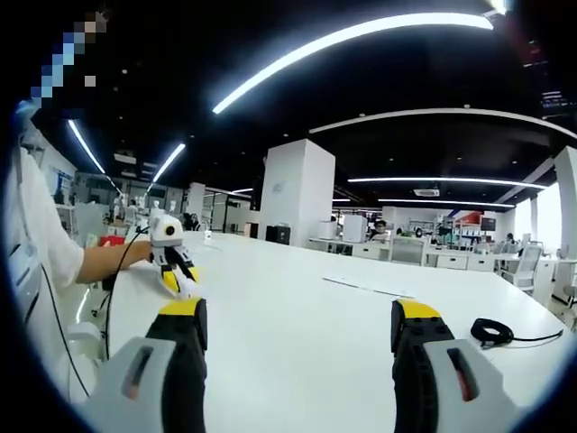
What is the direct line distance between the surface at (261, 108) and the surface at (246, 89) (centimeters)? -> 73.7 cm
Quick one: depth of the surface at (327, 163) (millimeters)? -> It's 3831 mm away.
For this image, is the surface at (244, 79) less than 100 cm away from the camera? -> No
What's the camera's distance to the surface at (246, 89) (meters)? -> Roughly 1.959 m from the viewpoint.
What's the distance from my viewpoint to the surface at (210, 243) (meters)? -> Maybe 1.080 m.
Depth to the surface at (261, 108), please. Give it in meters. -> Roughly 2.680 m.
